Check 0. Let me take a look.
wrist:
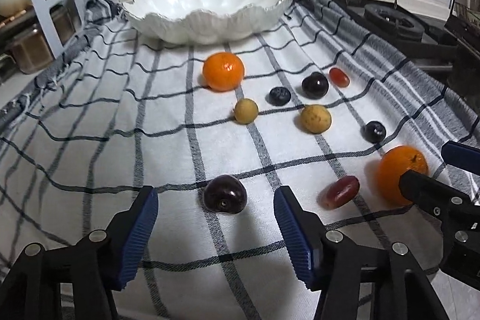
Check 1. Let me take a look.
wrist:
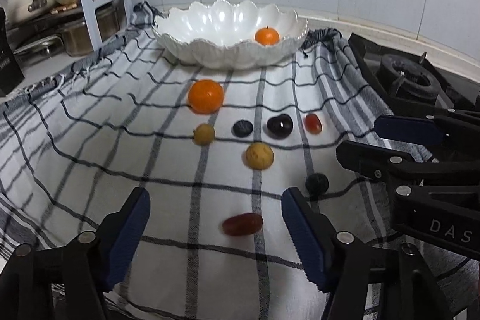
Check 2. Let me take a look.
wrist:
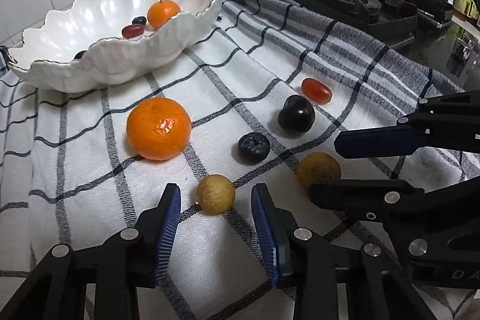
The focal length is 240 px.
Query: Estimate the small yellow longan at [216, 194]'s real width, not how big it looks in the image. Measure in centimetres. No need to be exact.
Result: about 2 cm
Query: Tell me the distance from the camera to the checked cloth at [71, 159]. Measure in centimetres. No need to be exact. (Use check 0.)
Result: about 21 cm
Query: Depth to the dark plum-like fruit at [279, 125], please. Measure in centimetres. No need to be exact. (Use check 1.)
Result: about 25 cm
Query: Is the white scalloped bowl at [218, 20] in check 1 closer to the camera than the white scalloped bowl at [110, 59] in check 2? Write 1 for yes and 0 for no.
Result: 0
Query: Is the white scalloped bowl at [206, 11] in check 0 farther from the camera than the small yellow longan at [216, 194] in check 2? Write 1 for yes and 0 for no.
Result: 1
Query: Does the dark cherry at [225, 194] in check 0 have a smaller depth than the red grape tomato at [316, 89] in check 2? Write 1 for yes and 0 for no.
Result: 1
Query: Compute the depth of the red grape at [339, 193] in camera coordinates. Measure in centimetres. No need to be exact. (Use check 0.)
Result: about 15 cm
